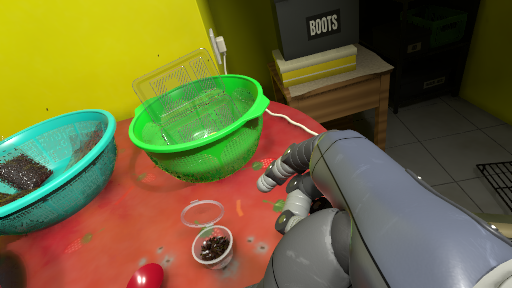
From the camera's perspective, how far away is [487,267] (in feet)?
0.205

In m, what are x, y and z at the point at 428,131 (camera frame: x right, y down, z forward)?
(0.924, -0.067, 1.477)

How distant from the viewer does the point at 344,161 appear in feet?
0.363

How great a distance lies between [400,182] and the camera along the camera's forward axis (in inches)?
3.63

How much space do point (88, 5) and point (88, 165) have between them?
1.230ft

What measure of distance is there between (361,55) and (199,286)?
1051 mm

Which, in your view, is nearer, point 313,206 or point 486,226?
point 486,226

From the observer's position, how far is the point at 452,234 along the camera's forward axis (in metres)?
0.068

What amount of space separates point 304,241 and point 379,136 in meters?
1.170

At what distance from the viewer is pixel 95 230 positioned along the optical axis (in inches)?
17.08

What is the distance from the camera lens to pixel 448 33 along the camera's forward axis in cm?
145.6

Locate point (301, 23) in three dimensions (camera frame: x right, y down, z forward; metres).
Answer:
(0.155, -0.410, 0.939)

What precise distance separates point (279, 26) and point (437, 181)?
958 mm

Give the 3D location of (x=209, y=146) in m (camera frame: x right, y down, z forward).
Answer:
(-0.062, 0.003, 0.367)

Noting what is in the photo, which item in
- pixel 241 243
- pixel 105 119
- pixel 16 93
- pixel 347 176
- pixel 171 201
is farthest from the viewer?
pixel 16 93

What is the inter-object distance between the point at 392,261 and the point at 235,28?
1879 millimetres

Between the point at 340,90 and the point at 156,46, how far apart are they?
646 millimetres

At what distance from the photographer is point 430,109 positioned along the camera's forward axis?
5.310 feet

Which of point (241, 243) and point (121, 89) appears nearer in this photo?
point (241, 243)

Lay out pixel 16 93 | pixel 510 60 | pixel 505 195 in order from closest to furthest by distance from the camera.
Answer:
pixel 16 93 → pixel 505 195 → pixel 510 60

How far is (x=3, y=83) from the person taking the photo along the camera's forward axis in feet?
2.134

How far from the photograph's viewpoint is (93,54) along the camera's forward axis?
2.121ft

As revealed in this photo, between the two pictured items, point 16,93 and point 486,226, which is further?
point 16,93
